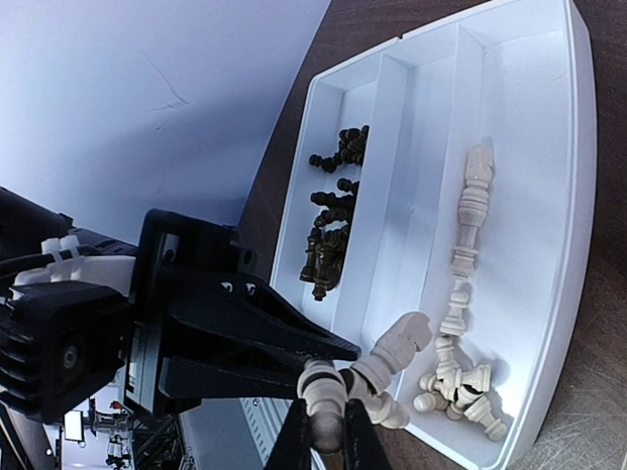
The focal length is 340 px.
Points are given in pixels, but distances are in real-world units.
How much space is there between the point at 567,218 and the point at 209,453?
2.298ft

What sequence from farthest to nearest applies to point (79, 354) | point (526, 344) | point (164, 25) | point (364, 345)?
point (164, 25)
point (364, 345)
point (526, 344)
point (79, 354)

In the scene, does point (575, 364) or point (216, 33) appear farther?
point (216, 33)

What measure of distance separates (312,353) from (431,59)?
246 mm

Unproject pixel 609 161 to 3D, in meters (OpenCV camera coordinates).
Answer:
(0.158, -0.039, 0.132)

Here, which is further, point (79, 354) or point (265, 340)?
point (265, 340)

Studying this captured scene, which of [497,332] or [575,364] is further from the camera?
[497,332]

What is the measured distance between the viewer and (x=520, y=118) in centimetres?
18.1

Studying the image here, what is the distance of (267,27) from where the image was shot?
0.47 meters

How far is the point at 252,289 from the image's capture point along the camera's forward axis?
16.8 cm

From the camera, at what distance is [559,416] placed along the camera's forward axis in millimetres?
133

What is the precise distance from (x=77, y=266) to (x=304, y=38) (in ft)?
1.68

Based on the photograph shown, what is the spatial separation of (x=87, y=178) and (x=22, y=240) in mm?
461

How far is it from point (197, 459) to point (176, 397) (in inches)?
27.37

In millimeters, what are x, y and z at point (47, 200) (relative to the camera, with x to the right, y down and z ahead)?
(-484, -62, 493)

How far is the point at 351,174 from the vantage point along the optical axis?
0.32 metres

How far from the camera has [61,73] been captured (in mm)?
388

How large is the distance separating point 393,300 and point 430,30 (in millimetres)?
205

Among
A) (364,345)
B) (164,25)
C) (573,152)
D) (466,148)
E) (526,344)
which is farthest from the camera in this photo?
(164,25)

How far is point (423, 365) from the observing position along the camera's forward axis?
198 mm

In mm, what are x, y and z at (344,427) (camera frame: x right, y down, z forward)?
(8, 52, 83)

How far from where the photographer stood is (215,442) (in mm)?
540

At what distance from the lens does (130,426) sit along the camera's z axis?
2669mm
